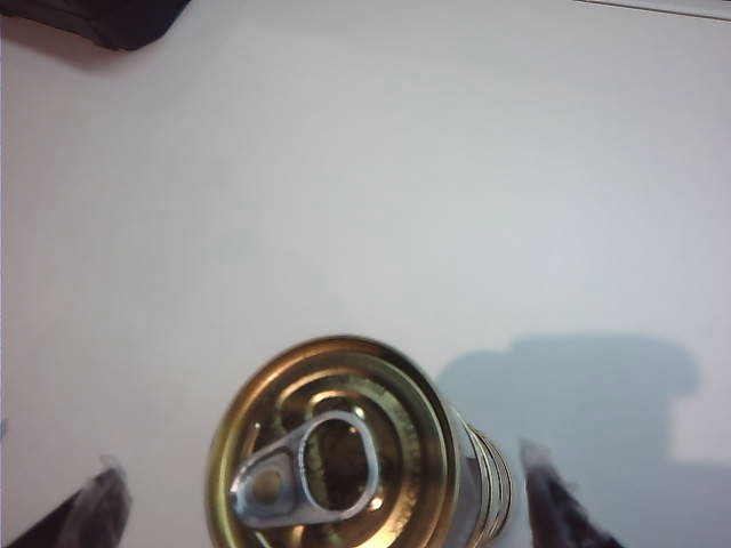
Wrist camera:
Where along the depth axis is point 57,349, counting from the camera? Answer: 39.6 cm
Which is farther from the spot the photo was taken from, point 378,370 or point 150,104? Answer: Point 150,104
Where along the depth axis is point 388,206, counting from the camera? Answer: 33.9 cm
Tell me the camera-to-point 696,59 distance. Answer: 30.1 cm
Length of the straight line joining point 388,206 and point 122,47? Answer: 36.3 cm
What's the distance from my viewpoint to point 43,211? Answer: 46.9 cm
